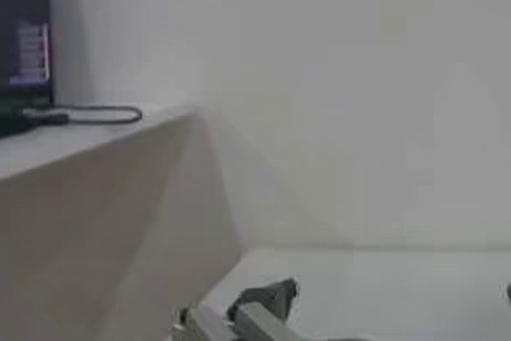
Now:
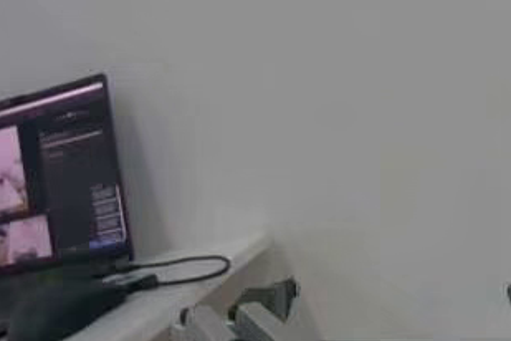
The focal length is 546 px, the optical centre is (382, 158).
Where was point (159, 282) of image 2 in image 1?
[70, 119]
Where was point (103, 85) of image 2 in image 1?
out of view
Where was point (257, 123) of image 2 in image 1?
out of view
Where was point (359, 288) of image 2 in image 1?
[273, 169]
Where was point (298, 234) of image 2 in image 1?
[222, 107]
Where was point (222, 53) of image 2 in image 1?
out of view
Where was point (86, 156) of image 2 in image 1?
out of view
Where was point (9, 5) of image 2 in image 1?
out of view
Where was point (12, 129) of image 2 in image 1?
out of view
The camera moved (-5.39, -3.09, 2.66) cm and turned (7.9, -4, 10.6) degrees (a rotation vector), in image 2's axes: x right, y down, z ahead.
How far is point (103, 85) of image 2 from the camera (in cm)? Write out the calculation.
Same point in image 1: out of view, so can't triangulate
Depth by eye ≈ 73.1 cm
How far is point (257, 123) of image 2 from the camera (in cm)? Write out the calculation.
Same point in image 1: out of view, so can't triangulate
Depth by eye ≈ 72.6 cm
